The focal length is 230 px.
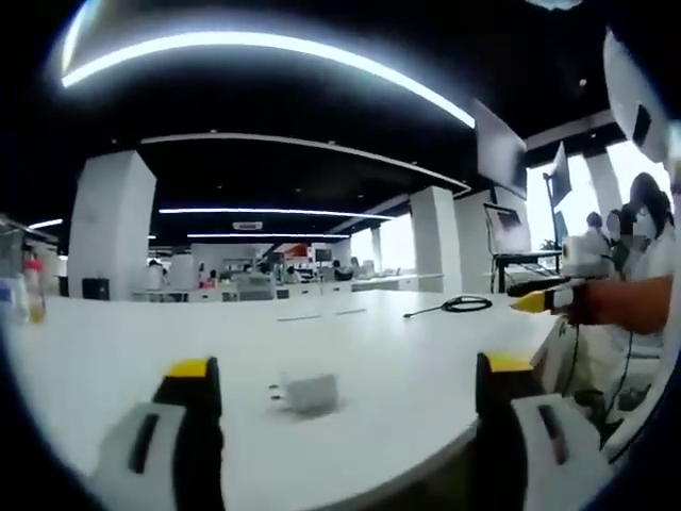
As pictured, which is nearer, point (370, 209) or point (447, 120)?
point (447, 120)

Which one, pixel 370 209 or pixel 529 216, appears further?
pixel 370 209

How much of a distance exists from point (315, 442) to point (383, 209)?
6.178m

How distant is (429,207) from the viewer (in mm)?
4673

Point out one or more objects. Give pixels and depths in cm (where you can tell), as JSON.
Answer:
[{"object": "white bench", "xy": [128, 341]}, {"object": "charger adapter", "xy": [309, 392], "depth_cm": 17.4}]

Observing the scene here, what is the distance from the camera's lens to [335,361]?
0.302 m

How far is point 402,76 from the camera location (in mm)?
1552

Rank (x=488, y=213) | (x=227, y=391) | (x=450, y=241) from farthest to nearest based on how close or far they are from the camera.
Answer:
(x=450, y=241)
(x=488, y=213)
(x=227, y=391)

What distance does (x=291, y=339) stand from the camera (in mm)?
426

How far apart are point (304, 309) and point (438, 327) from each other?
52.5 cm

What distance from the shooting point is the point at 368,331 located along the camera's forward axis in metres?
0.460

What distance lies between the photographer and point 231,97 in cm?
182.4

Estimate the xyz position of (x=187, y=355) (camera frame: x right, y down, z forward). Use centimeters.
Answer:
(-26.7, 17.1, 28.4)

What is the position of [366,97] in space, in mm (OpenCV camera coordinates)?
(260, -1879, 2203)

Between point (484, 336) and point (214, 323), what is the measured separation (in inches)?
26.60

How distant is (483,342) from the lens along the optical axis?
288 millimetres

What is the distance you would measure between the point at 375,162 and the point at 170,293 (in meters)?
3.799

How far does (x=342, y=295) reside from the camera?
49.32 inches
